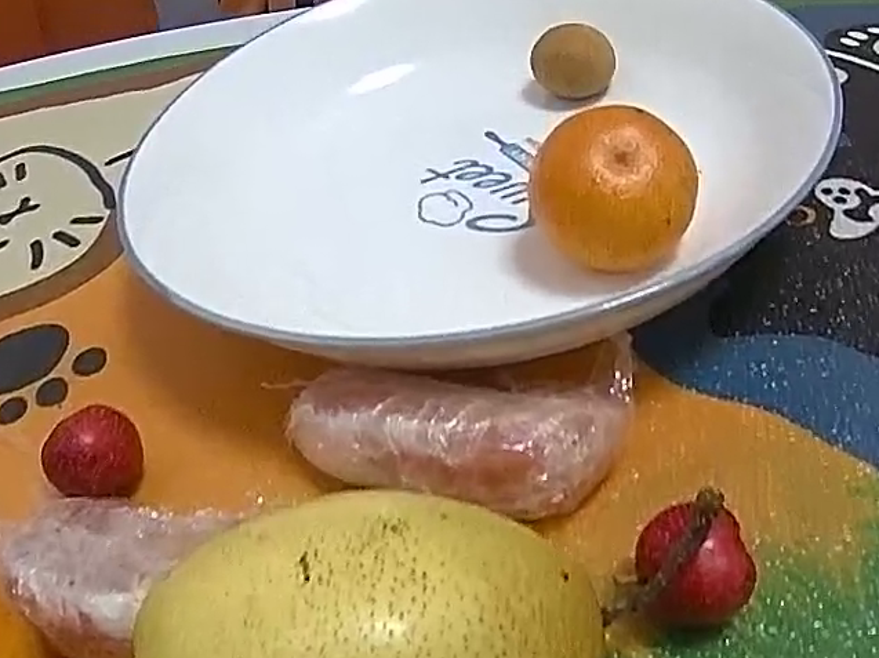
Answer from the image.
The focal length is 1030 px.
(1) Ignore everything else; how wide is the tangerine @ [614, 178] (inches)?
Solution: 1.6 inches
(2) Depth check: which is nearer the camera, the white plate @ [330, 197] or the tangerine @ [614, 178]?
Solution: the tangerine
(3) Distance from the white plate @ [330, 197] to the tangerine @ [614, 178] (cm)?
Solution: 10.7 centimetres
